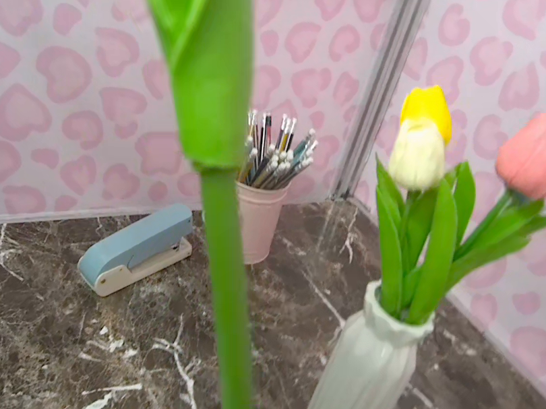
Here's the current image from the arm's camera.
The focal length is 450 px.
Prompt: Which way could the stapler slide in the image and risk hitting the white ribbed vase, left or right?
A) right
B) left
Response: A

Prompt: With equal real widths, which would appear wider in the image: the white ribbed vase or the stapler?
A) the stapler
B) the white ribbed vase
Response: B

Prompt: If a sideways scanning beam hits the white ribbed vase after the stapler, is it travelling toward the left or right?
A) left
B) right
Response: B

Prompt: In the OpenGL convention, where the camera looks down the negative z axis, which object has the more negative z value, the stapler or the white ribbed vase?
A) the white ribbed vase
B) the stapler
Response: B

